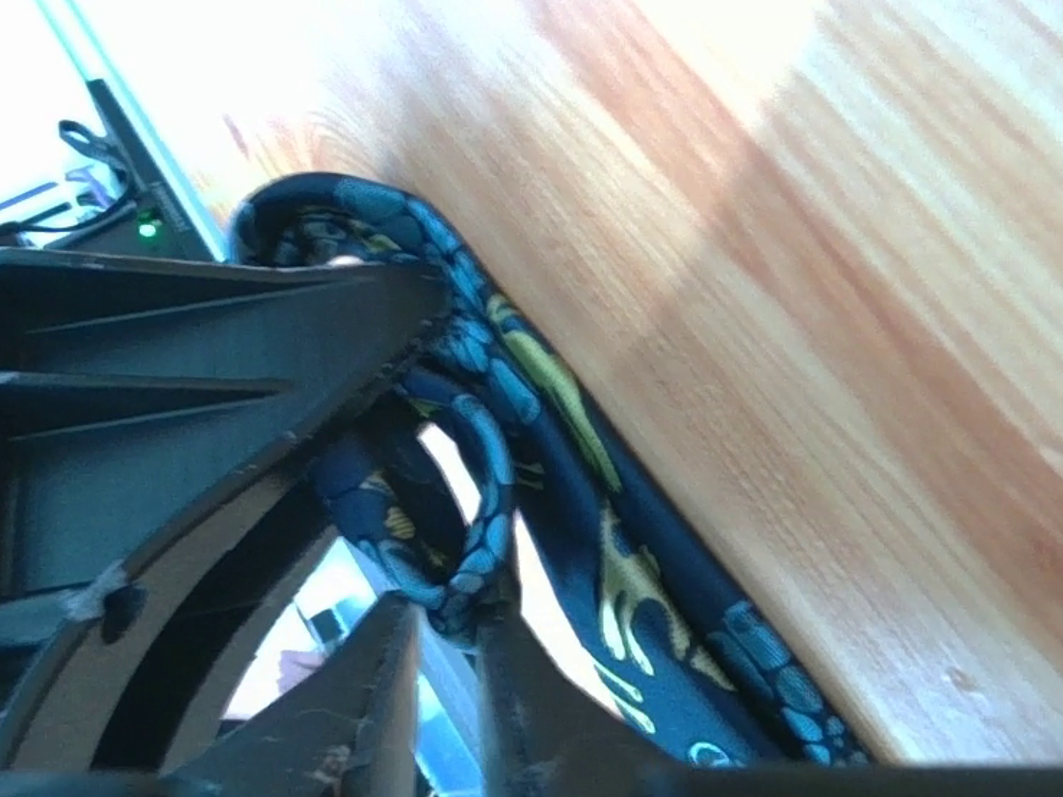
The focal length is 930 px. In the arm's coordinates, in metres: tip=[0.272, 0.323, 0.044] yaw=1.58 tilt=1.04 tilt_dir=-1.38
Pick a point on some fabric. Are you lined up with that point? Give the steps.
Fabric: at (712, 688)
Going straight down, the gripper lands at: (562, 544)
Offset right in the picture ≈ 0.034 m
Offset up in the picture ≈ 0.007 m (measured parallel to the ground, though from here the point appears below the landing spot)
Picture right, in the arm's axes = (cos(yaw), sin(yaw)) = (cos(1.58), sin(1.58)) = (-0.009, 1.000)
Picture up, in the arm's axes = (-sin(yaw), cos(yaw)) = (-1.000, -0.009)
Move = offset right × picture right + offset up × picture up = 0.034 × (-0.009, 1.000) + 0.007 × (-1.000, -0.009) = (-0.007, 0.034) m
New position = tip + move = (0.272, 0.323) + (-0.007, 0.034) = (0.265, 0.357) m
Distance to move = √((-0.007)² + 0.034²) = 0.035 m
Lined up (within 0.02 m)? 0.035 ≥ 0.02, so no
